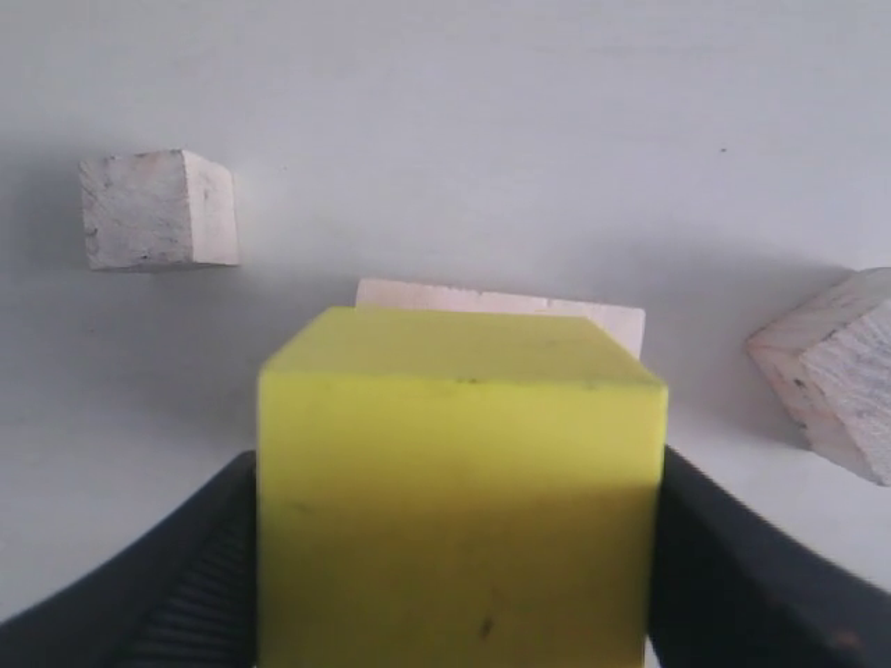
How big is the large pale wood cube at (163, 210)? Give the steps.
Real size ≈ 5.3 cm
Edge pixels: (84, 216), (234, 205)
Apparent size = √((234 − 84)² + (216 − 205)²) = 150 px
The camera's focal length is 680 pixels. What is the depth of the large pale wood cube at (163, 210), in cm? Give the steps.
Depth = focal length × real size / apparent size = 680 × 5.3 / 150 = 24.0 cm
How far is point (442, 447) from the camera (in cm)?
9.3
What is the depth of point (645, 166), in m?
0.260
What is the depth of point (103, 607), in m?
0.069
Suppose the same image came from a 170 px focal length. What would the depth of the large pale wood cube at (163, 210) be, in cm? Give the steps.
Depth = focal length × real size / apparent size = 170 × 5.3 / 150 = 6.0 cm
